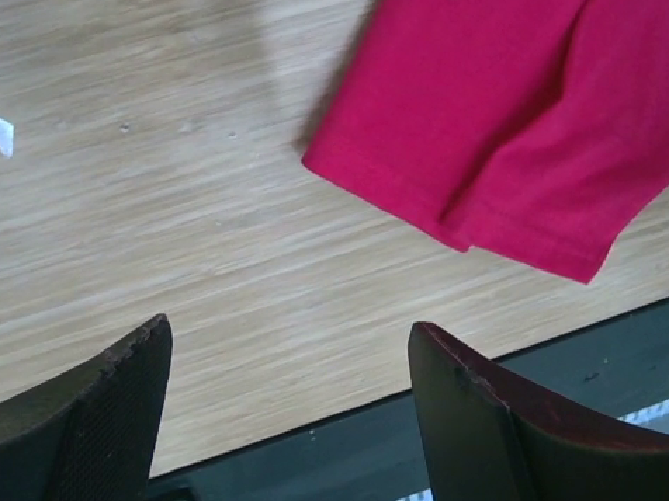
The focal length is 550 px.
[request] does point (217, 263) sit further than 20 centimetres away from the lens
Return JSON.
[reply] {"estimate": true}
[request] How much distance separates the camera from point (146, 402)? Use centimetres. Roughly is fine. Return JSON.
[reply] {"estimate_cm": 12}
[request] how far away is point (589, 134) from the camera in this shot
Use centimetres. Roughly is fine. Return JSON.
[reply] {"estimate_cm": 29}
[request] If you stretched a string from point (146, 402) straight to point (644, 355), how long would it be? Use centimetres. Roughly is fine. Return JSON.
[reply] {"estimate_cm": 40}
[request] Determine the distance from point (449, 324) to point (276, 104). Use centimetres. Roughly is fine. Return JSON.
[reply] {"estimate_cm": 18}
